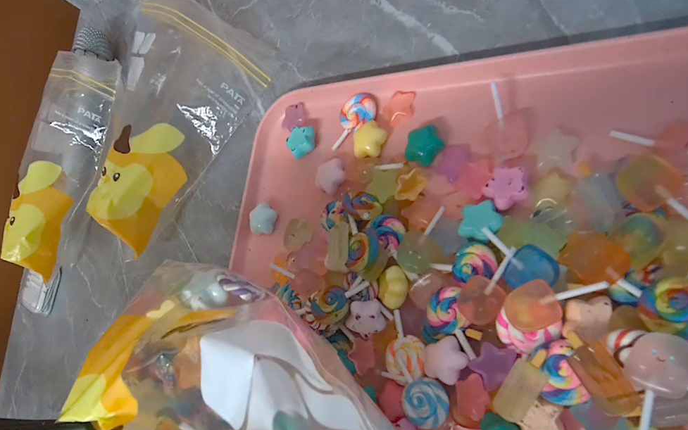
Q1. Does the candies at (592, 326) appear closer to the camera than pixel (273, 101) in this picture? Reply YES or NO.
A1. YES

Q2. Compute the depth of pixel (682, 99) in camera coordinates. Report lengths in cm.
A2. 25.9 cm

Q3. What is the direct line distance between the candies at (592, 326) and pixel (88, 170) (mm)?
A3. 408 mm

